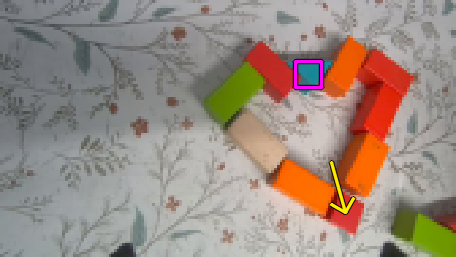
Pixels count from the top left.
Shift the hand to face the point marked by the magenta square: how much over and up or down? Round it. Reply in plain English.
2 inches right and 0 inches up, then it's aligned.
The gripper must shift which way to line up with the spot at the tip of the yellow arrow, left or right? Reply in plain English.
right
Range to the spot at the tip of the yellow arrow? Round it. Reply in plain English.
The camera is 10 inches from the spot at the tip of the yellow arrow.
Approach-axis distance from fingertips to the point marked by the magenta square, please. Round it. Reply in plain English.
Roughly 8 inches.
